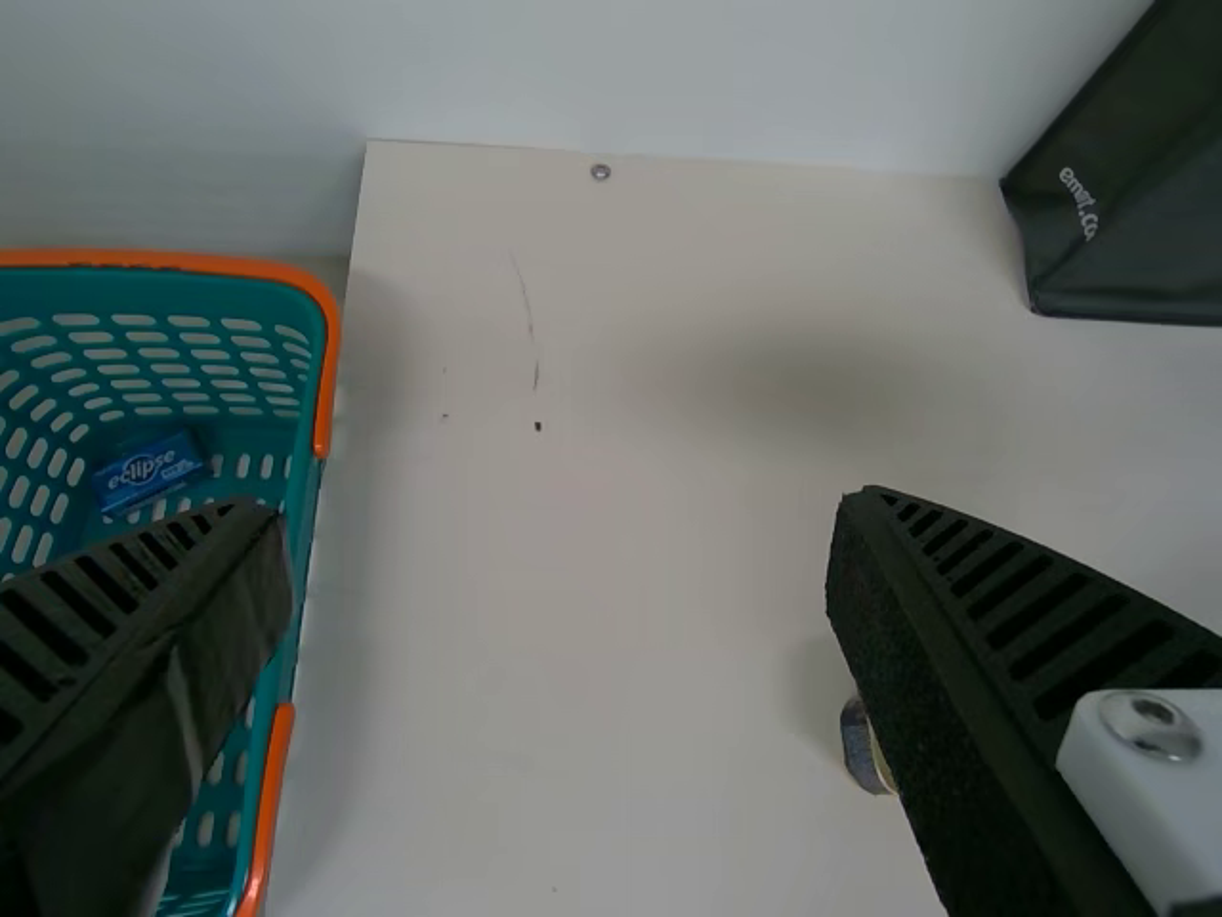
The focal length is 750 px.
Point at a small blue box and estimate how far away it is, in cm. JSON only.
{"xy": [159, 467], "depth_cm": 55.4}
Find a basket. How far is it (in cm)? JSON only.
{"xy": [125, 344], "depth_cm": 49.2}
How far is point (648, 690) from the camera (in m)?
0.416
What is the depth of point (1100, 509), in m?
0.498
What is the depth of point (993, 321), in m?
0.553
